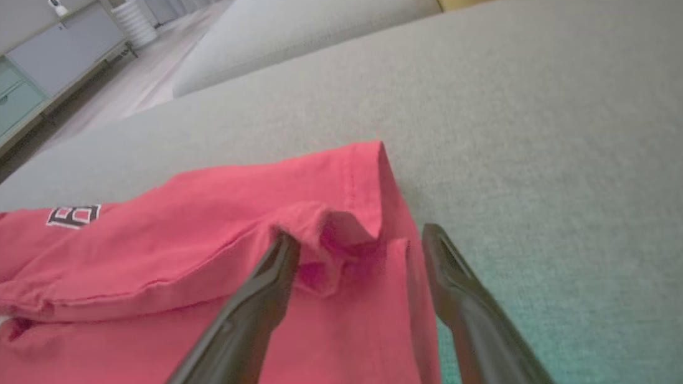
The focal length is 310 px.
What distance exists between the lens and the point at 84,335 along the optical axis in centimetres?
17.4

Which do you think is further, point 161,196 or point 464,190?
point 161,196

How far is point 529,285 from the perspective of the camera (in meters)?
0.121

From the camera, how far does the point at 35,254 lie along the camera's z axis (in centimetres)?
22.4

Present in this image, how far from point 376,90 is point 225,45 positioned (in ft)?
1.648

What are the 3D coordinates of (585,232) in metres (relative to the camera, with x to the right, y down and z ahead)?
(0.107, 0.018, 0.126)

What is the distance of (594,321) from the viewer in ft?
0.347

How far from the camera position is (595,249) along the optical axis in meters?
0.121

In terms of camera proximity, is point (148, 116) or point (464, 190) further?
point (148, 116)

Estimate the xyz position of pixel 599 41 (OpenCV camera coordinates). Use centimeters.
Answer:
(18.3, -10.8, 20.9)

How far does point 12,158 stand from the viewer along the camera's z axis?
2.047 meters

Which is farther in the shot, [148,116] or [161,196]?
[148,116]

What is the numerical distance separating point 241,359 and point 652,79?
0.823 ft

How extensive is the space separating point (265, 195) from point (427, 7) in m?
0.526

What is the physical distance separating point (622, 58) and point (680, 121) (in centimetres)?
6.6

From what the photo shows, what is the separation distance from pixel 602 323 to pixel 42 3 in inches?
145.94

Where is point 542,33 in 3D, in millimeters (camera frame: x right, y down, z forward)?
(159, -125, 237)

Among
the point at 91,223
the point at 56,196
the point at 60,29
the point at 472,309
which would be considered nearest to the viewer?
the point at 472,309

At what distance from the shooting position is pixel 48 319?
18.6cm

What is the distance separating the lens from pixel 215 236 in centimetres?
16.7

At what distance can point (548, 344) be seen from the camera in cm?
10.7

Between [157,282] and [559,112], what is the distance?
23.9 cm

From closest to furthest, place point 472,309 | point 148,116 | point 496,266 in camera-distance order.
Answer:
point 472,309
point 496,266
point 148,116
